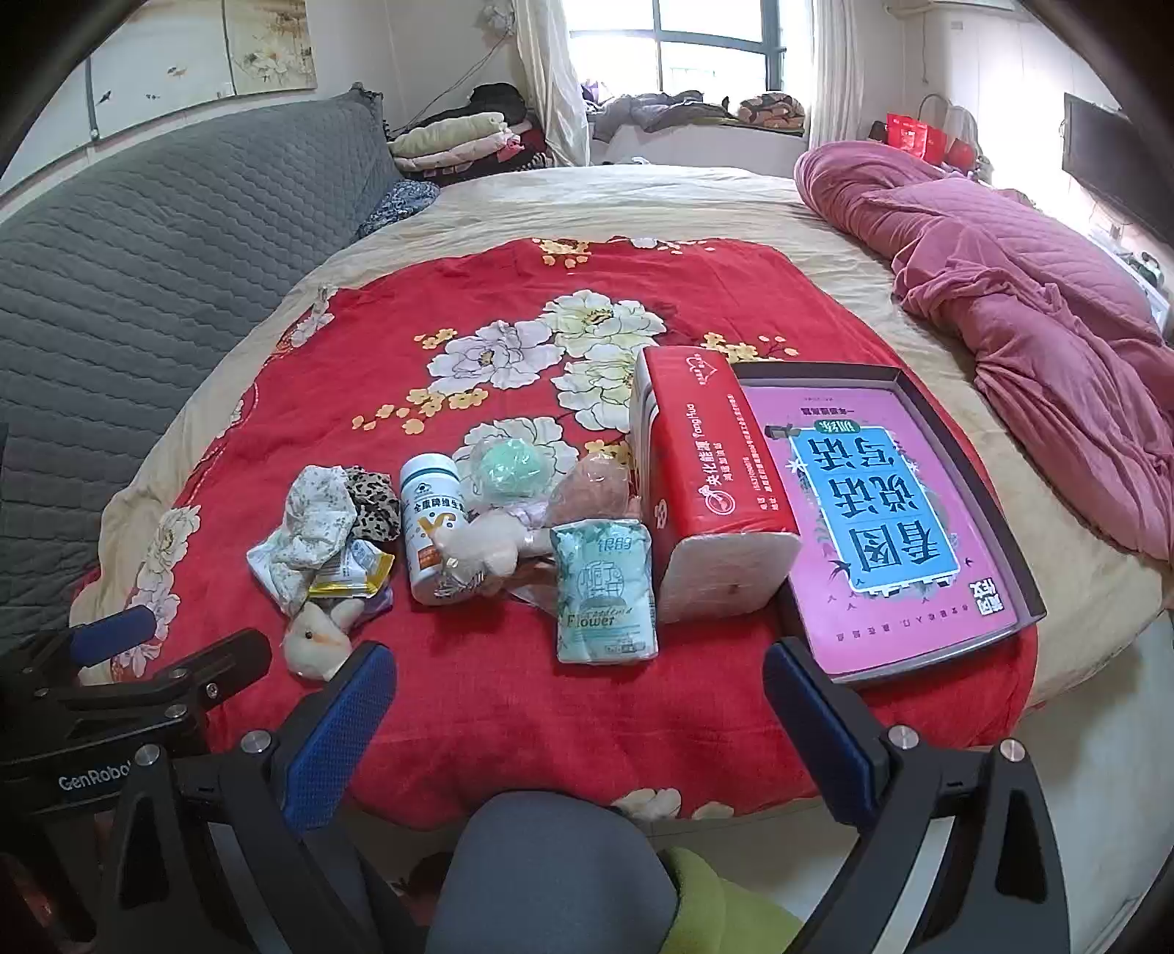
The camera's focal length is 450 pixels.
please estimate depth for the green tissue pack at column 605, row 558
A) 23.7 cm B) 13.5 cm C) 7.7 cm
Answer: A
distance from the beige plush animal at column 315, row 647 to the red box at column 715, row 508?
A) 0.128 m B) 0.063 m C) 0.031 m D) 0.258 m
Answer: D
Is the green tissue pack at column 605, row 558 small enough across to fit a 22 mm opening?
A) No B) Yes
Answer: A
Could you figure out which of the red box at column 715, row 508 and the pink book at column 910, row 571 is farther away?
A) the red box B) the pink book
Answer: B
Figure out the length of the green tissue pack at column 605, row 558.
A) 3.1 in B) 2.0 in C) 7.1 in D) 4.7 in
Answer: A
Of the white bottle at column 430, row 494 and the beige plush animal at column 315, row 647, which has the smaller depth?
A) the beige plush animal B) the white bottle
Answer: A
